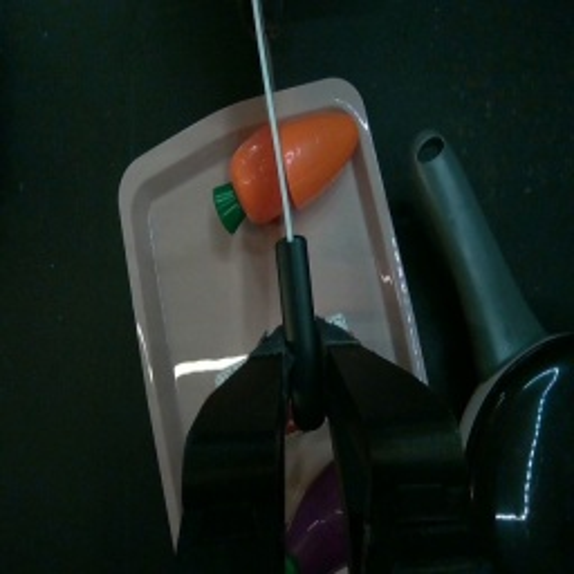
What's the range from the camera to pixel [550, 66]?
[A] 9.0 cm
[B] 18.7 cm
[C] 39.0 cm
[B]
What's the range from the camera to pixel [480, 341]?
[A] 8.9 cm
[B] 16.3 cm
[B]
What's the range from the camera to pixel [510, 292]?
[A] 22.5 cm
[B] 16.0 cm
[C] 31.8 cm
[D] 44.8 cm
[B]
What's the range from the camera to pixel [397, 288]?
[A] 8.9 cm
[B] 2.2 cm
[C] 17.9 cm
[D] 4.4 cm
[C]
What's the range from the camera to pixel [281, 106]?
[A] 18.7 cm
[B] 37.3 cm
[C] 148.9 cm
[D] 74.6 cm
[A]
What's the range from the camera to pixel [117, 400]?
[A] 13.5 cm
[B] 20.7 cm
[B]
